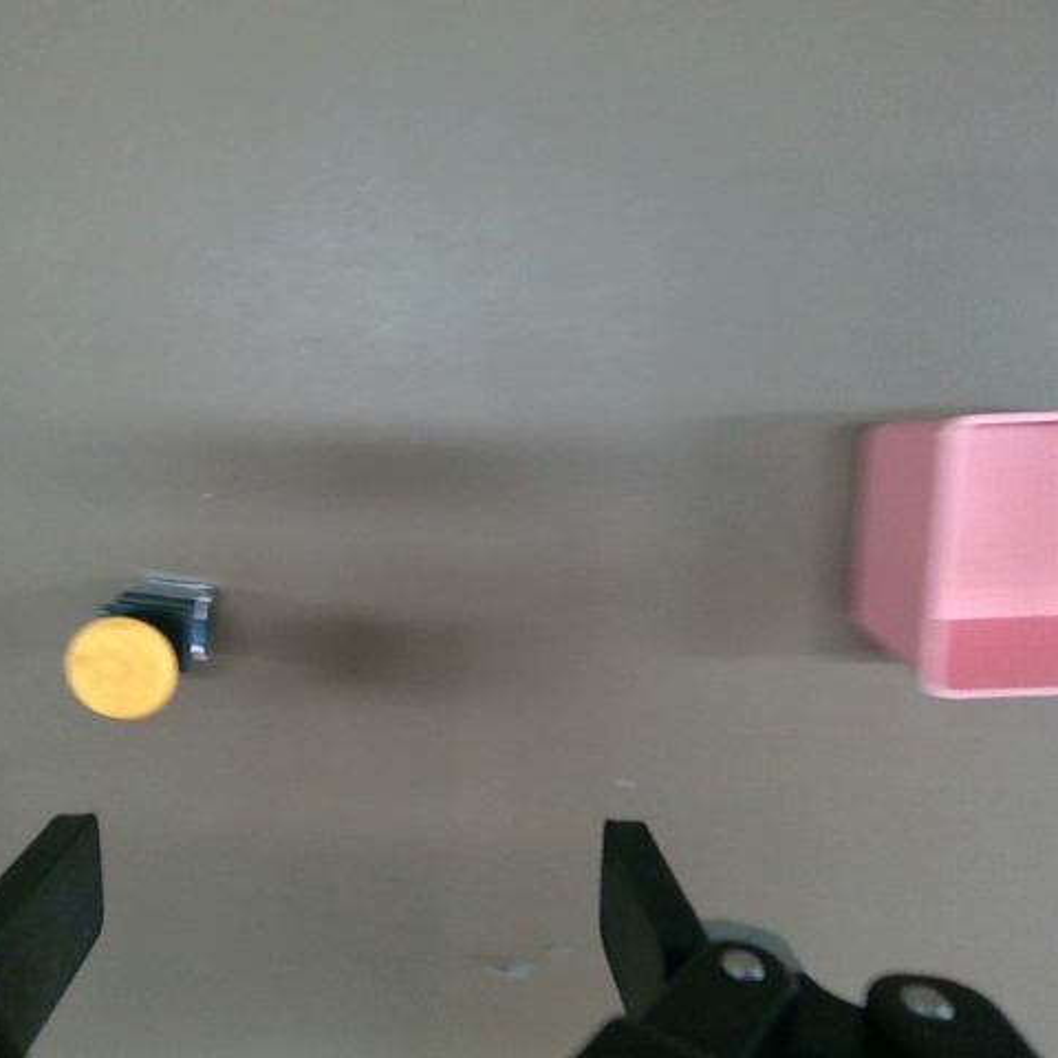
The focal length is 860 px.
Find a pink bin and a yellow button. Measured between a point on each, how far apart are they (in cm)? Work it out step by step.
Pink bin: pixel (986, 519), depth ≈ 38.5 cm
Yellow button: pixel (124, 666), depth ≈ 30.9 cm
Offset across the image ≈ 36.9 cm
Depth offset = 38.5 - 30.9 = 7.6 cm
Distance = sqrt(offset across the image^2 + depth offset^2) = sqrt(36.9^2 + 7.6^2) = 37.7 cm
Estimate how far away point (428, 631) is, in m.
0.390
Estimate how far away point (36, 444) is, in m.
0.370
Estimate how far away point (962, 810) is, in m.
0.413
